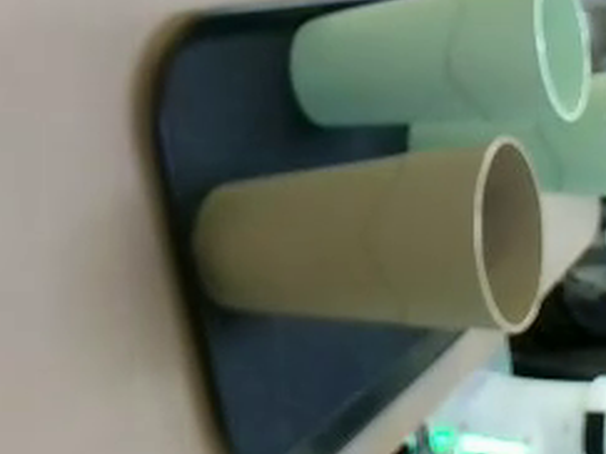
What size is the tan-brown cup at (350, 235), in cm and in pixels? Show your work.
True span: about 17.0 cm
Edge pixels: (195, 235), (542, 235)
Apparent span = 542 - 195 = 347 px
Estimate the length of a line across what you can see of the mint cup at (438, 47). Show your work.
True span: about 17.5 cm
Edge pixels: (289, 56), (588, 39)
Apparent span = sqrt((588 - 289)^2 + (56 - 39)^2) = 299 px
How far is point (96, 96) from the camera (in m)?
0.393
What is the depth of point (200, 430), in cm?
43.8
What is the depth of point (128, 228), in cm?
40.5
